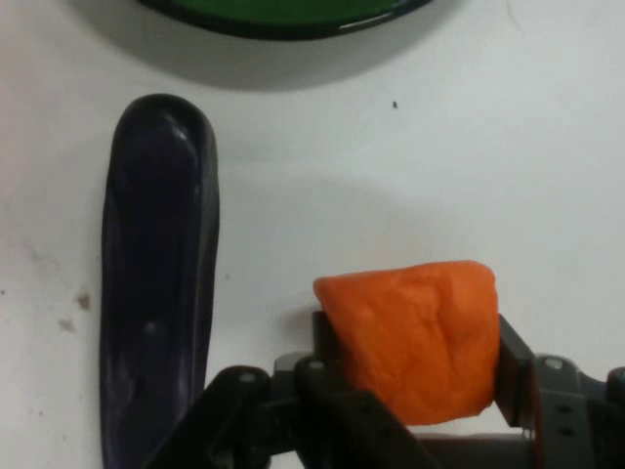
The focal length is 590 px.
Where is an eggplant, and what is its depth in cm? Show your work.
Position in the image: (156, 292)
Edge pixels: (102, 280), (213, 282)
Span in pixels = √((213 − 102)² + (282 − 280)²) = 111 px
Real span ≈ 4.3 cm
Distance = focal length × real span / span in pixels = 590 × 4.3 / 111 = 22.9 cm
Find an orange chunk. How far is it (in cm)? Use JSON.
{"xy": [415, 337], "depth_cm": 14.9}
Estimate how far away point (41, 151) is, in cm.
25.5
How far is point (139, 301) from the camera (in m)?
0.213
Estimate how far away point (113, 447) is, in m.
0.218
